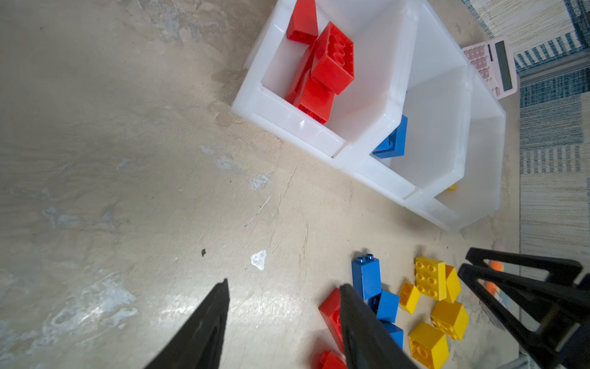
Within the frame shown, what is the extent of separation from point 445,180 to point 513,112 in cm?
59.3

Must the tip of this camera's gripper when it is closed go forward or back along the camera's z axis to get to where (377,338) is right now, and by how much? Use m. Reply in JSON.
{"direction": "back", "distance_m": 0.032}

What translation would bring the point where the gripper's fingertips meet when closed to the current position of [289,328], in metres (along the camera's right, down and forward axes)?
(0.006, 0.092, 0.117)

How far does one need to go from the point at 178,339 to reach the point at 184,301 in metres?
0.124

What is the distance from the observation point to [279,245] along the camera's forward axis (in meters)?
0.211

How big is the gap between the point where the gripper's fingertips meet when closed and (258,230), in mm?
110

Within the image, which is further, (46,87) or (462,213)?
(462,213)

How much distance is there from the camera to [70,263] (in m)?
0.137

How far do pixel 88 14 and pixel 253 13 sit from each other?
5.25 inches

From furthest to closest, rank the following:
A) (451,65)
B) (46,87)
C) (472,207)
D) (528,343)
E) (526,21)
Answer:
(526,21) → (472,207) → (451,65) → (528,343) → (46,87)

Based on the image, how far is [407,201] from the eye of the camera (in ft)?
0.840

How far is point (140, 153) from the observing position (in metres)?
0.159

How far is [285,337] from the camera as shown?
0.208 metres

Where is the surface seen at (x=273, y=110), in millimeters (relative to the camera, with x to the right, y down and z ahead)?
(-9, -52, 169)

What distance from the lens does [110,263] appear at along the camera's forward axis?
0.147 metres

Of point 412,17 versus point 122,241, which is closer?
point 122,241

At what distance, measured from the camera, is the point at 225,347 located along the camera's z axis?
7.11 inches

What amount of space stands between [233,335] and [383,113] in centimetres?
22.5

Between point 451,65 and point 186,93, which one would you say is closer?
point 186,93

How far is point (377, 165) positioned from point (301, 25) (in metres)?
0.159

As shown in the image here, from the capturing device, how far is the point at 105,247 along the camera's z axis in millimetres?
146

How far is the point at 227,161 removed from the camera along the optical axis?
0.624 ft

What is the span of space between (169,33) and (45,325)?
0.212 meters

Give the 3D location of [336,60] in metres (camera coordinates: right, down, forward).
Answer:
(0.044, -0.093, 0.173)

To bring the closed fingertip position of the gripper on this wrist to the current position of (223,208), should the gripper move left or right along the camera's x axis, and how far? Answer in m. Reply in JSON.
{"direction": "left", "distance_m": 0.054}

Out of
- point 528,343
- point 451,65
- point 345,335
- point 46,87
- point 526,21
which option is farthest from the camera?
point 526,21

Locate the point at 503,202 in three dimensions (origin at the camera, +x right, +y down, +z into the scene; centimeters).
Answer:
(53.2, 5.4, 50.0)
